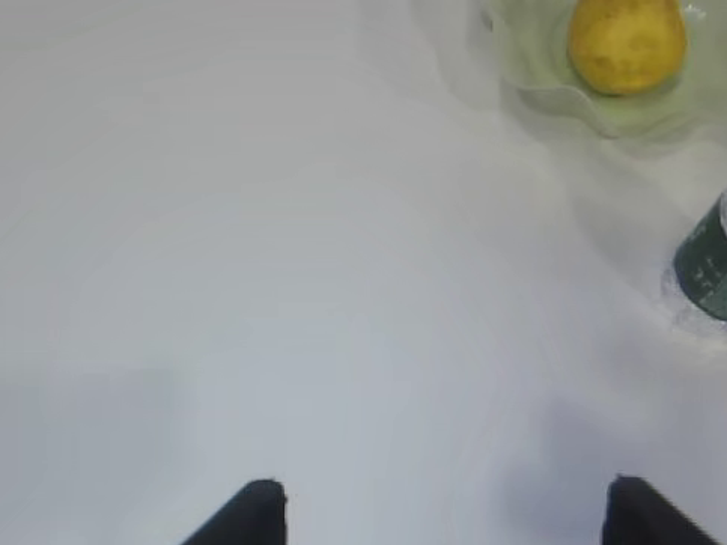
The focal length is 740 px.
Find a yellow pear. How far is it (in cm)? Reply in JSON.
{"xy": [628, 44], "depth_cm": 42.4}
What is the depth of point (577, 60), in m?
0.452
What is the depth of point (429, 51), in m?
0.468
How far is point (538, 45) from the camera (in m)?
0.481
